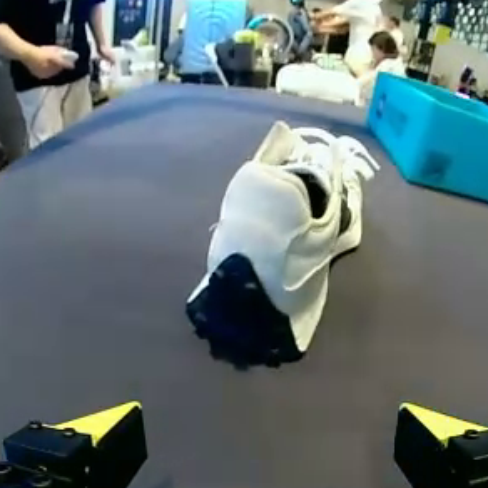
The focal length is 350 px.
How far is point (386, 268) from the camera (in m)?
0.333
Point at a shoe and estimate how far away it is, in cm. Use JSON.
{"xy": [291, 206], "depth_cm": 18.7}
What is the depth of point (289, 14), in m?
2.759
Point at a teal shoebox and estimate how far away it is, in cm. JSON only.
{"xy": [447, 142], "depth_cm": 46.4}
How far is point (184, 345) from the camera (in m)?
0.235
